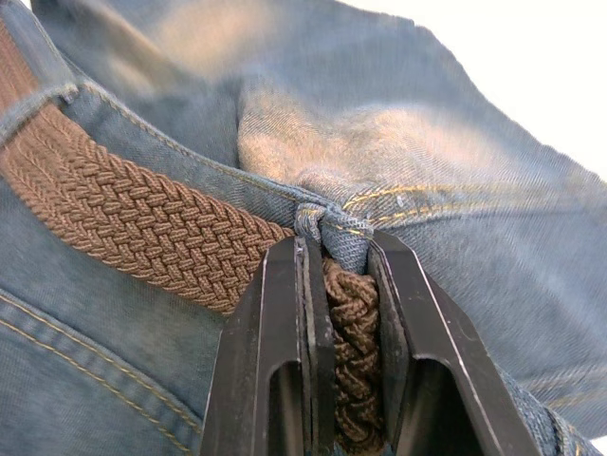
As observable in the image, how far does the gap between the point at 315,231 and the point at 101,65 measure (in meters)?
0.147

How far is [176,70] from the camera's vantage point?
6.65 inches

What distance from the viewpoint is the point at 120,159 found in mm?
103

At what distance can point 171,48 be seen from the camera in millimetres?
180

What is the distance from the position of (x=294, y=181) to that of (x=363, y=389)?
62 millimetres

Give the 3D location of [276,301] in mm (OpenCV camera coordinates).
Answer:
(-5, 13, 64)

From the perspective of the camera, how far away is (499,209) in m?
0.115

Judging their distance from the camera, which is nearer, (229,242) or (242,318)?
(242,318)

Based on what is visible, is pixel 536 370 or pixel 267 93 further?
pixel 267 93

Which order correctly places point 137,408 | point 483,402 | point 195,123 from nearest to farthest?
1. point 483,402
2. point 137,408
3. point 195,123

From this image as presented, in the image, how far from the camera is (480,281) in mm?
103

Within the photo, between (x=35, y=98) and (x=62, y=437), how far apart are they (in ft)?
0.329

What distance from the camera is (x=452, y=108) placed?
15.3 centimetres

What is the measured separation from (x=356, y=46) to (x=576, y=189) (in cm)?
11.4

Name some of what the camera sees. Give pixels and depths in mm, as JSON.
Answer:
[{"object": "braided belt", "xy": [142, 222], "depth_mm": 97}]

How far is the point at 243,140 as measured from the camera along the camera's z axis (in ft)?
0.426

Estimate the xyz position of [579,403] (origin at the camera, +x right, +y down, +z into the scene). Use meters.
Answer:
(0.078, 0.051, 0.105)

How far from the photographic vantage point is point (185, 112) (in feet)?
0.503
